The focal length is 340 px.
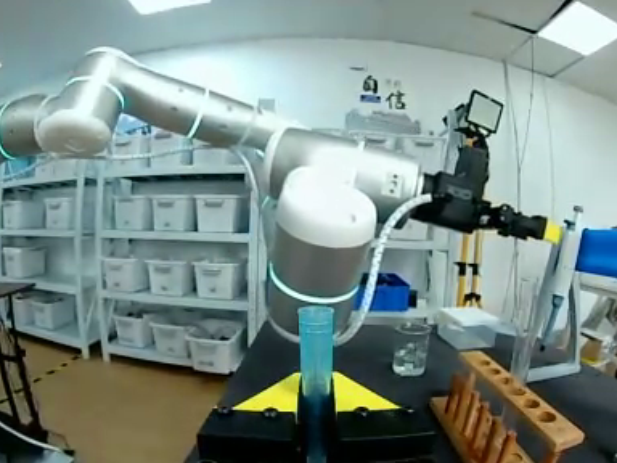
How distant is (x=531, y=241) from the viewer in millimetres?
2464

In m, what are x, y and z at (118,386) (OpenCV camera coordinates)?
(-1.200, 0.942, 1.710)

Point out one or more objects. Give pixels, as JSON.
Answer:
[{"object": "beaker", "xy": [412, 348]}]

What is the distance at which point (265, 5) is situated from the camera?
82.68 inches

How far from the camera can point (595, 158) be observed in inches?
95.89

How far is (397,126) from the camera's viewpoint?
98.06 inches

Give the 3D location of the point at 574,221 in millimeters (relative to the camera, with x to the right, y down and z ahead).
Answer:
(406, -23, 402)

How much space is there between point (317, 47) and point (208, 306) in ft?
7.148

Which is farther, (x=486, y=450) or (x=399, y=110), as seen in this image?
(x=399, y=110)

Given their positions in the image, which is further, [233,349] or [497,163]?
[497,163]

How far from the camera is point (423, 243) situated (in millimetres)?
1921

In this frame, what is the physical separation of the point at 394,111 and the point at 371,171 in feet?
7.789

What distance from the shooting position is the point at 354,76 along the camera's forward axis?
252.5cm

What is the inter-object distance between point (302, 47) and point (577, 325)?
275.4 cm

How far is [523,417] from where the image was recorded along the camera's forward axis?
0.763 feet

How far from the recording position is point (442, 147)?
197.2cm

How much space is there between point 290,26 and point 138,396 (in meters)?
2.844

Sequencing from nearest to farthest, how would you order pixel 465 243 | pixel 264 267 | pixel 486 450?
1. pixel 486 450
2. pixel 465 243
3. pixel 264 267
